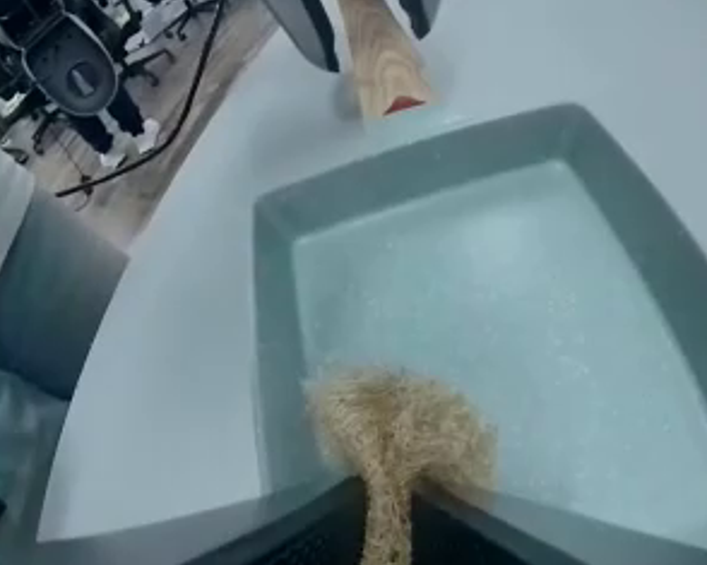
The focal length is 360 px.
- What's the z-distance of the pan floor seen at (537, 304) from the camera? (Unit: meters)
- That's 0.129m.
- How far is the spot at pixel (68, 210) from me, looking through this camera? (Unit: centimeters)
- Its depth is about 31.7cm.
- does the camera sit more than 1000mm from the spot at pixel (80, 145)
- Yes.
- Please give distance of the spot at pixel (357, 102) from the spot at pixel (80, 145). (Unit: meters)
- That's roughly 2.803m.
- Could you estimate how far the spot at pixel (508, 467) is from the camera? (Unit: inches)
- It's roughly 4.1in from the lens.
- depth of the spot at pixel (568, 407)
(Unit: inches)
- It's roughly 4.2in from the lens.
